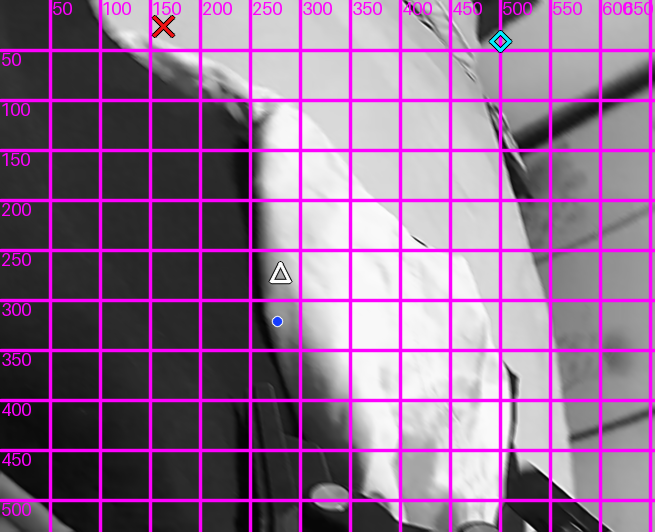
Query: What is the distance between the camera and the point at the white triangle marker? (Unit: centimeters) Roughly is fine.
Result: 18 centimeters
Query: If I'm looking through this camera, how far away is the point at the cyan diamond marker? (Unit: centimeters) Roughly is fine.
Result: 176 centimeters
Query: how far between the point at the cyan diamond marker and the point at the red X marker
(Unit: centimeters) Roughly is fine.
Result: 185 centimeters
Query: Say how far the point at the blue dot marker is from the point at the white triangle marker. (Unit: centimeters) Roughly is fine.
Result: 2 centimeters
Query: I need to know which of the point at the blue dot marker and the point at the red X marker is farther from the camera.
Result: the point at the red X marker
